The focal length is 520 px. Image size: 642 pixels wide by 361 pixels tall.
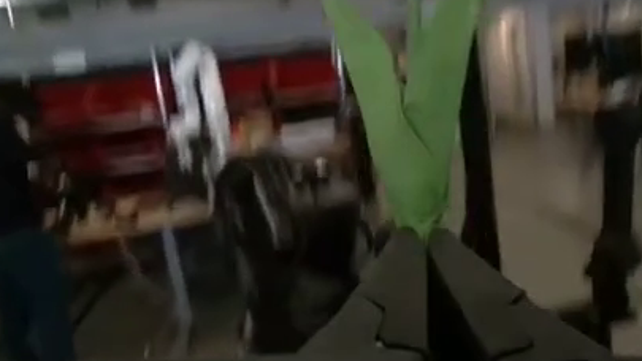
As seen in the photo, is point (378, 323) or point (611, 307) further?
point (611, 307)

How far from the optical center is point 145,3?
431.7cm

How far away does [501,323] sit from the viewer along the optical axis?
0.211ft

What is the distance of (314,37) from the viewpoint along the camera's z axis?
4.47 meters

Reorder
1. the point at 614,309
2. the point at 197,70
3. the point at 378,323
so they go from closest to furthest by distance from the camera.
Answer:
the point at 378,323, the point at 614,309, the point at 197,70

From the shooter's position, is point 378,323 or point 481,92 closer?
point 378,323

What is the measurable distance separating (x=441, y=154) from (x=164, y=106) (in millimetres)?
4185

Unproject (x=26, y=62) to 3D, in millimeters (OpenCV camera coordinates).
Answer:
(-2298, -934, 4331)

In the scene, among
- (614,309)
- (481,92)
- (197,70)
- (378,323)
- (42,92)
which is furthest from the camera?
(42,92)

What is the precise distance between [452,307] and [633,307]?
100.7 cm

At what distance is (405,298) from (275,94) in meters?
4.43

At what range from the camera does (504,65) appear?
4.93 meters

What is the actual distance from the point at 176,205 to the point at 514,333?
10.550 ft

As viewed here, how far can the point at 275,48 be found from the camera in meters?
4.43

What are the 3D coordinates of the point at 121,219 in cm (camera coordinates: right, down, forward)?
(-111.4, 21.8, 307.4)

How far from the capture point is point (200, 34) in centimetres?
438.8

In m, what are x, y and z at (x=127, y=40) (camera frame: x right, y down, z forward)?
(-1.546, -1.139, 4.356)

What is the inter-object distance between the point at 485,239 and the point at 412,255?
0.78 metres

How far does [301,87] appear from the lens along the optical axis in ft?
14.59

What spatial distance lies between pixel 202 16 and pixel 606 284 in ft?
13.41

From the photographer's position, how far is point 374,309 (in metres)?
0.07

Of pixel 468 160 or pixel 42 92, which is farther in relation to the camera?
pixel 42 92

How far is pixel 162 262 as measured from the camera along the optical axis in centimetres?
323.8
